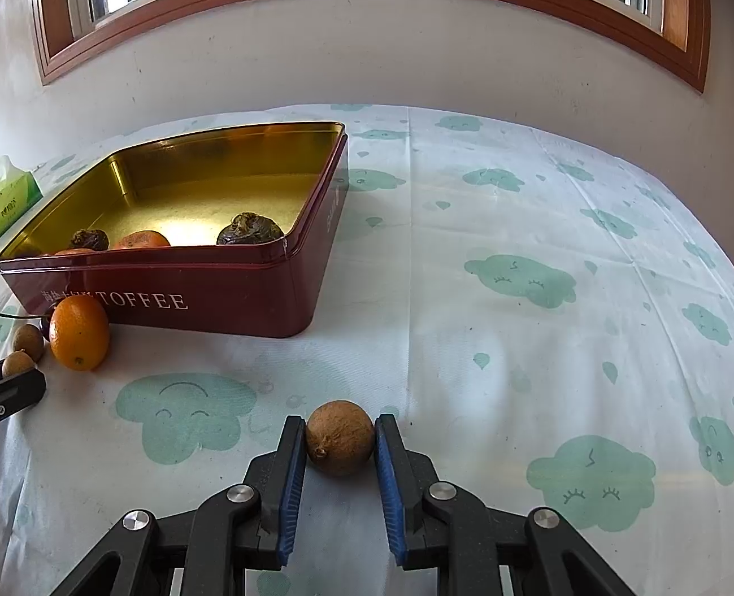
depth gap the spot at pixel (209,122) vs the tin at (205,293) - 312 millimetres
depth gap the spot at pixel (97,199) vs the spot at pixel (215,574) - 206 millimetres
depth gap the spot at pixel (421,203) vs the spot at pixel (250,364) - 106 millimetres
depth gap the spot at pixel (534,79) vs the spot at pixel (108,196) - 220 millimetres
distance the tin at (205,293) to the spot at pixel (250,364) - 37 millimetres
